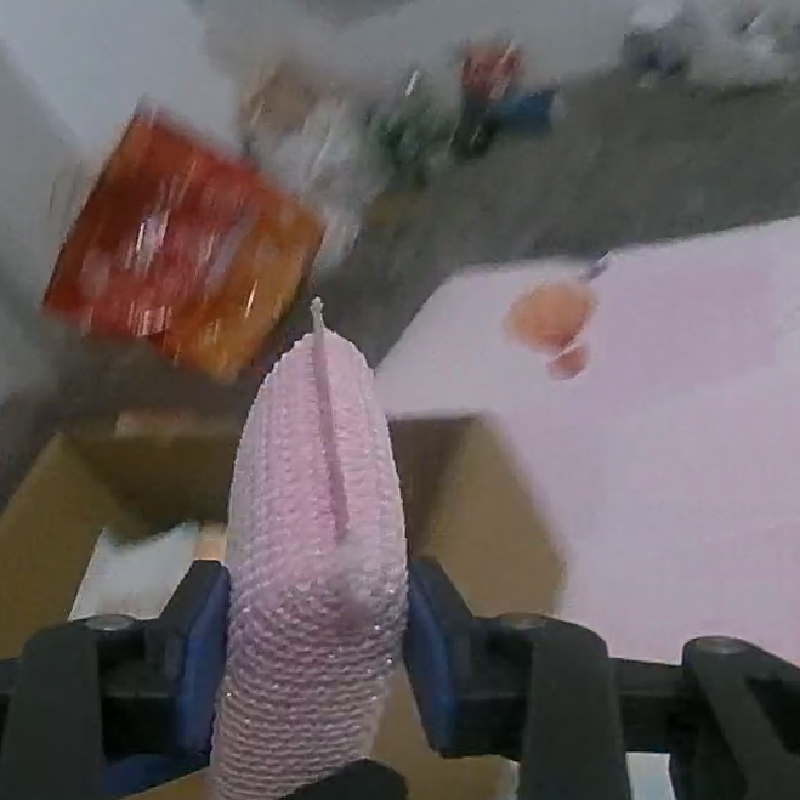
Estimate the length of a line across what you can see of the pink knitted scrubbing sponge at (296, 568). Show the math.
Real span ≈ 2.5 cm
Edge pixels: (229, 564), (406, 576)
Apparent span = √((406 - 229)² + (576 - 564)²) = 177 px
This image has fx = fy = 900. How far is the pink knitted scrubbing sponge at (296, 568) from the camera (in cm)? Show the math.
Depth = focal length · real span / apparent span = 900 · 2.5 / 177 = 12.7 cm
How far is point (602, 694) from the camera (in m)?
0.079
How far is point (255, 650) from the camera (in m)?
0.120
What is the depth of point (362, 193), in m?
1.739
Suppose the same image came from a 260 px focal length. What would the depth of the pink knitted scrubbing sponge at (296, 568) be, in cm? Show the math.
Depth = focal length · real span / apparent span = 260 · 2.5 / 177 = 3.7 cm
